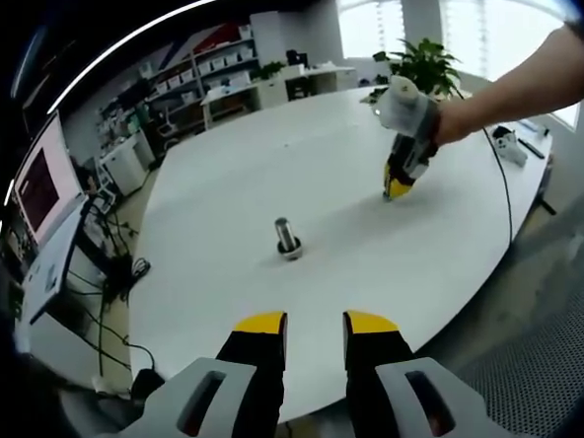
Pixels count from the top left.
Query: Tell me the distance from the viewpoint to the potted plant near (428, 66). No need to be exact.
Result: I'd say 55 centimetres.
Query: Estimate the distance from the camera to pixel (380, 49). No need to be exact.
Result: Maybe 232 centimetres.
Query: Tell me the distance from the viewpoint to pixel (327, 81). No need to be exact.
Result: Maybe 277 centimetres.
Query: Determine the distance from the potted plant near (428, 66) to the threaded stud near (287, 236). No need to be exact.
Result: Roughly 91 centimetres in a straight line.
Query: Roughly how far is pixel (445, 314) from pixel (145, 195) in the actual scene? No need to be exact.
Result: About 326 centimetres apart.
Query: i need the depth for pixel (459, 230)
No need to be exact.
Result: Its depth is about 27 centimetres.
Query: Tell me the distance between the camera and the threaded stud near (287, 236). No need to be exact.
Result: It's 29 centimetres away.
